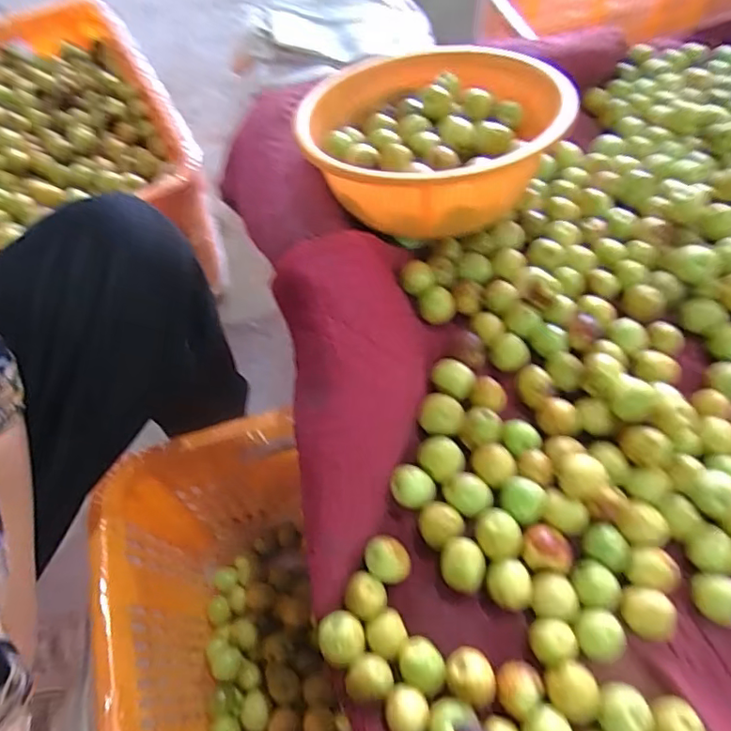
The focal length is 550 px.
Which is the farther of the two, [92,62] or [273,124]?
[92,62]

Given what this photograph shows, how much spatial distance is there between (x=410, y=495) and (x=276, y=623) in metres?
0.33

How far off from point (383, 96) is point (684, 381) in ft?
1.46

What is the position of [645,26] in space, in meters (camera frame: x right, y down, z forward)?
(0.552, -0.661, 1.110)

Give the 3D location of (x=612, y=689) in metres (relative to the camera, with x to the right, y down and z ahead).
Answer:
(0.172, 0.225, 0.364)

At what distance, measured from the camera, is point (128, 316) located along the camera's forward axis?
47.1 centimetres

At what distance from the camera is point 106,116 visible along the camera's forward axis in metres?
0.91

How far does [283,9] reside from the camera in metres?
1.11

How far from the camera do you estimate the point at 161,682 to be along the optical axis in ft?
1.71

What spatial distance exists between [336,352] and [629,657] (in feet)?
1.07

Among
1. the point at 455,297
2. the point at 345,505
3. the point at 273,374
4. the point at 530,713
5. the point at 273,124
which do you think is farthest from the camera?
the point at 273,374

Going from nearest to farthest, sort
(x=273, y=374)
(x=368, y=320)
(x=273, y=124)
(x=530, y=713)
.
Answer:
1. (x=530, y=713)
2. (x=368, y=320)
3. (x=273, y=124)
4. (x=273, y=374)

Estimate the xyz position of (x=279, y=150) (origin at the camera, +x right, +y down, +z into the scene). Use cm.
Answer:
(-9.3, -23.3, 61.9)

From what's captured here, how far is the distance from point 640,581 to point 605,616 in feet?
0.15

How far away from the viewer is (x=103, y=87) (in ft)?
3.02

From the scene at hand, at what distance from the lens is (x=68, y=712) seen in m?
0.64

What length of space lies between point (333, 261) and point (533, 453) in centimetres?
24.0

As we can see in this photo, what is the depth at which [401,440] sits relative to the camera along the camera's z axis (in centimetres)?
47.0

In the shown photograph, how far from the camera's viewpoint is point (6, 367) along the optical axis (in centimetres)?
36.0

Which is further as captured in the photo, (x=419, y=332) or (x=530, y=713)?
(x=419, y=332)

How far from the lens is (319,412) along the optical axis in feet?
1.46

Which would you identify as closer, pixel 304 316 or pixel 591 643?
pixel 591 643

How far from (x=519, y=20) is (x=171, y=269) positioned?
916mm
